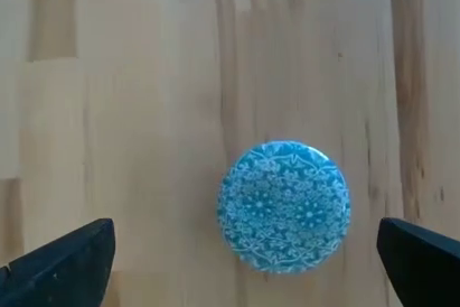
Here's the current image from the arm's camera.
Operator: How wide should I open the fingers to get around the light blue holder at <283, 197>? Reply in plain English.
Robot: The estimated width of the light blue holder at <283, 197> is 5.9 cm.
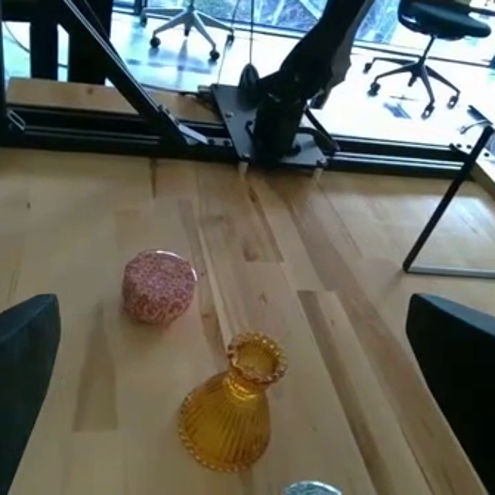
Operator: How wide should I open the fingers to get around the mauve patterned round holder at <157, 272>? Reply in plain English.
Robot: The estimated width of the mauve patterned round holder at <157, 272> is 6.0 cm.
